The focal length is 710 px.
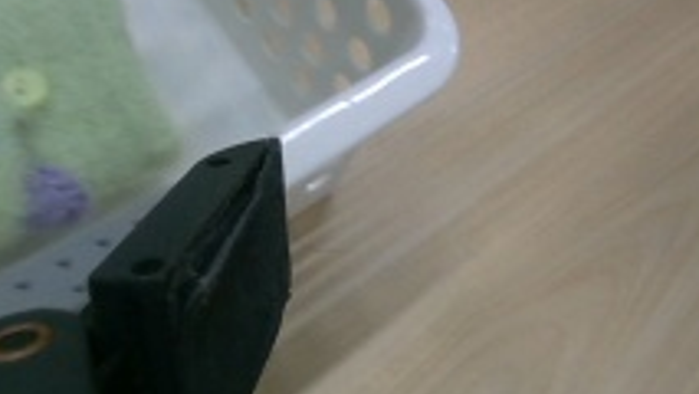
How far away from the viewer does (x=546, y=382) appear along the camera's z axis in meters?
0.212

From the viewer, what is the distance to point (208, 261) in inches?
3.00

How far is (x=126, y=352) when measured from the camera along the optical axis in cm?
7.0

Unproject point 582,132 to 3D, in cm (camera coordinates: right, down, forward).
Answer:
(8.7, -2.4, 25.7)

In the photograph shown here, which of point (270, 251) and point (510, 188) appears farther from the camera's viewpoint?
point (510, 188)

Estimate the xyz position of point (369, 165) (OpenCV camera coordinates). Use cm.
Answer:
(0.7, -1.0, 23.0)

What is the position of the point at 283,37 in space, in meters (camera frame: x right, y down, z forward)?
(-0.018, -0.045, 0.205)

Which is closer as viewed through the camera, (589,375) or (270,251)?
(270,251)

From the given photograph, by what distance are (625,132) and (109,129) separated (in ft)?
0.598

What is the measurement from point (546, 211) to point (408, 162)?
0.051 m

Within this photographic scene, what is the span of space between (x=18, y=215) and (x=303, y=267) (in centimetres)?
7.6

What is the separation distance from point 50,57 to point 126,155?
29mm

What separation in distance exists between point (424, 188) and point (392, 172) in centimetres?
1.2

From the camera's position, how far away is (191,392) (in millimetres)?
71

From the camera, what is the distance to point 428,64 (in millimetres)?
145

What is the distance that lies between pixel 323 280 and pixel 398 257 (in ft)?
0.079

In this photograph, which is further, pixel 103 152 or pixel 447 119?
pixel 447 119

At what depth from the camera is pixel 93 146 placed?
0.175 m

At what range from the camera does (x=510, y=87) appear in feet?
0.845

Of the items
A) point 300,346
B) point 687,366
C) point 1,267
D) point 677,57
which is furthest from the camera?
point 677,57

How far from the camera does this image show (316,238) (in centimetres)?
21.5

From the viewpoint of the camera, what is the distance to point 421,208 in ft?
0.747

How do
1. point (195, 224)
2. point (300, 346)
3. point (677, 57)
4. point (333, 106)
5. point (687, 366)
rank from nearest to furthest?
1. point (195, 224)
2. point (333, 106)
3. point (300, 346)
4. point (687, 366)
5. point (677, 57)
